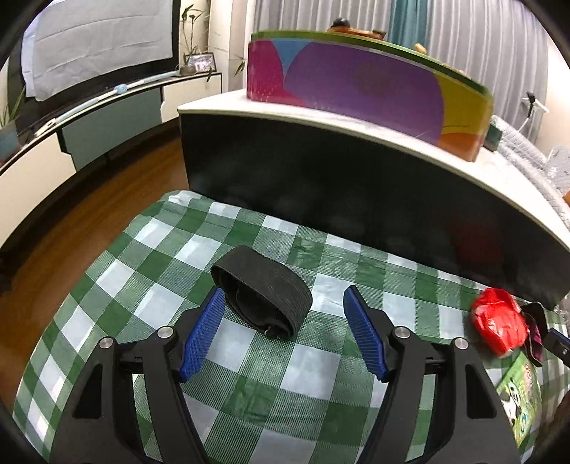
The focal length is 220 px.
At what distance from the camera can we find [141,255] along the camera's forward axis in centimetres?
16.3

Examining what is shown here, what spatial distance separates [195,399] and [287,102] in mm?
234

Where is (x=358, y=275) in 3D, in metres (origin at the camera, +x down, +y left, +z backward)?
(0.034, -0.059, -0.167)

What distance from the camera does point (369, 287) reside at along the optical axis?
161 mm

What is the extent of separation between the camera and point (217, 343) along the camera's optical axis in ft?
0.40

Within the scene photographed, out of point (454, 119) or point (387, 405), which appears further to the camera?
point (454, 119)

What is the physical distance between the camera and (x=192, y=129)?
17.9 cm

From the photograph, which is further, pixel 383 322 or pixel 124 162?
pixel 124 162

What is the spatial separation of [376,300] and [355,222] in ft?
0.22

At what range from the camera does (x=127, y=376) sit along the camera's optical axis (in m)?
0.06

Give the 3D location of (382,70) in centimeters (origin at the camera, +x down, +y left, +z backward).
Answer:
(-12.6, -7.5, -12.3)

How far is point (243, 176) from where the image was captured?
0.19 meters

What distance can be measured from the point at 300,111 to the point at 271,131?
31mm

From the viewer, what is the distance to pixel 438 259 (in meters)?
0.17

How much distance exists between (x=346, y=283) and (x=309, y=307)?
52 millimetres

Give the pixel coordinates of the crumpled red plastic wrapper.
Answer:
(499, 326)

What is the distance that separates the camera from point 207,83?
1.13 m

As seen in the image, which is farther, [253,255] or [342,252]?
[342,252]
